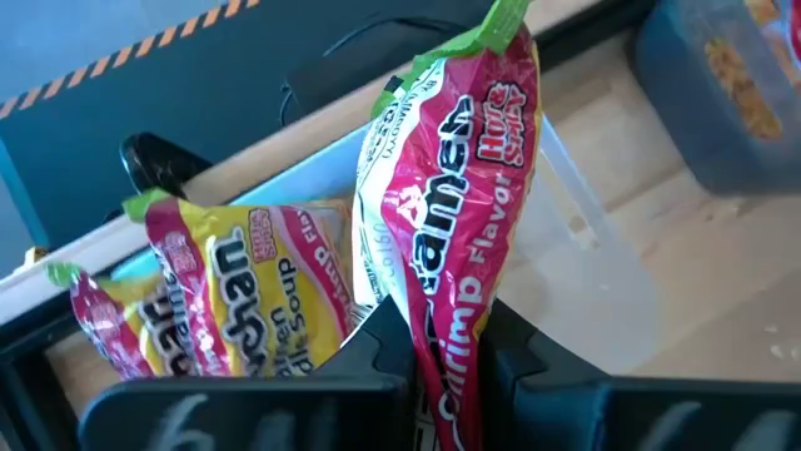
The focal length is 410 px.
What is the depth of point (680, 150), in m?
0.252
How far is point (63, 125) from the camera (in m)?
1.024
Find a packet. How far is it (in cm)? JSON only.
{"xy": [448, 148], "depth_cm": 7.3}
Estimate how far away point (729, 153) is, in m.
0.227
